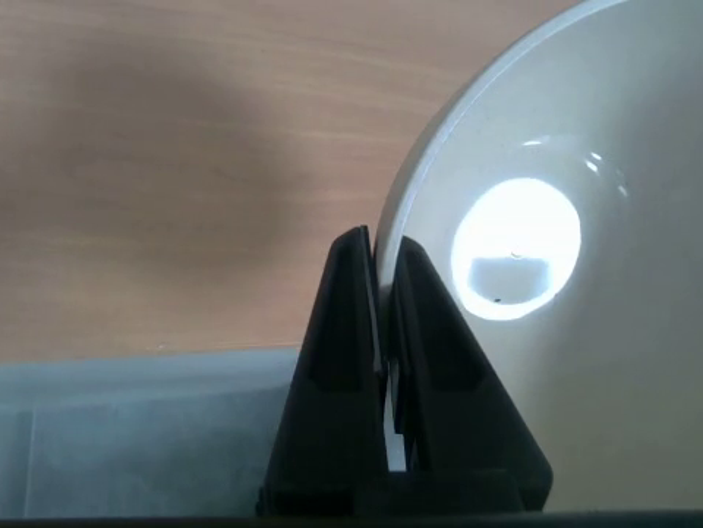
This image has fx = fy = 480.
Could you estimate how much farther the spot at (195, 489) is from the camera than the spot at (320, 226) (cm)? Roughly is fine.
approximately 57 cm
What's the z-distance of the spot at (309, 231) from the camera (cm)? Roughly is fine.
approximately 33 cm
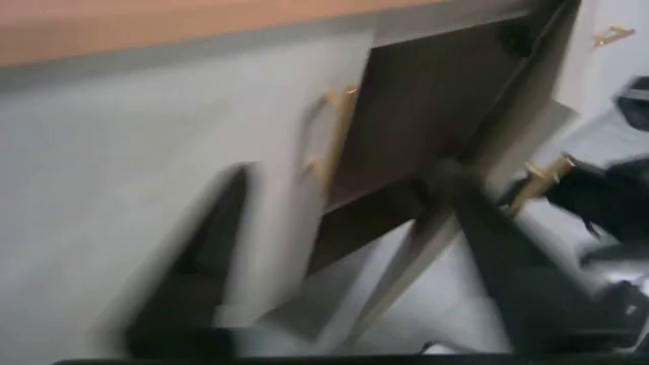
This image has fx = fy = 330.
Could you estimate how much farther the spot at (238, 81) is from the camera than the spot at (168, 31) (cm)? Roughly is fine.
approximately 8 cm
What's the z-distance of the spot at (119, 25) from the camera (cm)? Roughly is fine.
approximately 21 cm
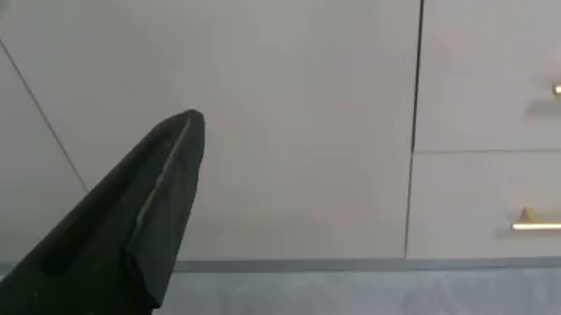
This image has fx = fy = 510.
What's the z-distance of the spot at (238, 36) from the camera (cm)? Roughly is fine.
approximately 55 cm
